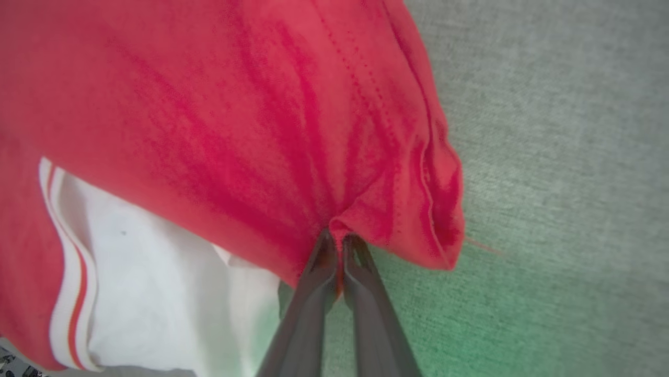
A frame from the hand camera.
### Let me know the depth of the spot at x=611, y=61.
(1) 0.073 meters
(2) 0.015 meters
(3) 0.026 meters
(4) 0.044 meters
(1)

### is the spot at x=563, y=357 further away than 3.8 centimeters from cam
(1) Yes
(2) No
(1)

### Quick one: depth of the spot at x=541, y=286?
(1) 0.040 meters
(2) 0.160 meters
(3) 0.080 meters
(3)

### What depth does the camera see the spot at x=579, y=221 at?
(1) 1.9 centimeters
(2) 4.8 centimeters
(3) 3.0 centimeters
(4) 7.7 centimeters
(4)

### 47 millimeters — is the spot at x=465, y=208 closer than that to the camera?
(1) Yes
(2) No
(2)

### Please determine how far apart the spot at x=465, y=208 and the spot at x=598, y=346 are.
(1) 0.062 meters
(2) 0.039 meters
(1)

